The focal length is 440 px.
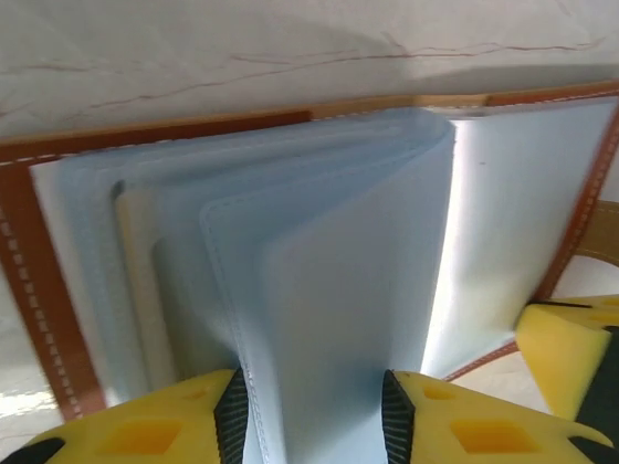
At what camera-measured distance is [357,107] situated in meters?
0.09

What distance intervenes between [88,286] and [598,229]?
0.503 feet

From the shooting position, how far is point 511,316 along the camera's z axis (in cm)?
15.3

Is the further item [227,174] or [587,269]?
[587,269]

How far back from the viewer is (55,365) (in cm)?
9.1

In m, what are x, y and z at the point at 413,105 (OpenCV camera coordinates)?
(0.024, -0.029, 0.099)

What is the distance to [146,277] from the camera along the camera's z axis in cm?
8.5

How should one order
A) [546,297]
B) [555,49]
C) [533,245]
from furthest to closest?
[546,297], [533,245], [555,49]

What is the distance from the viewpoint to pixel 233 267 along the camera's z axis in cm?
8.1

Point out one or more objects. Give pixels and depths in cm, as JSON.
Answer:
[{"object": "pale blue-grey sleeve", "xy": [329, 327], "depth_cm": 9.4}]

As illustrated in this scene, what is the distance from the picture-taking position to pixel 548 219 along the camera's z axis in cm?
13.2

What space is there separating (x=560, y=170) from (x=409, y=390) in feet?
0.28

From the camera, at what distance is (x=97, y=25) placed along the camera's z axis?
2.69 inches

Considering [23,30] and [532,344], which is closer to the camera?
[23,30]

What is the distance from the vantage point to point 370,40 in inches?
3.45

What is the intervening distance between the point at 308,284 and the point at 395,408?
0.03m

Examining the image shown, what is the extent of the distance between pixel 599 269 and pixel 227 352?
0.16 m

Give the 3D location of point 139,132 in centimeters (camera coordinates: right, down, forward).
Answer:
(-3.0, -1.8, 7.7)
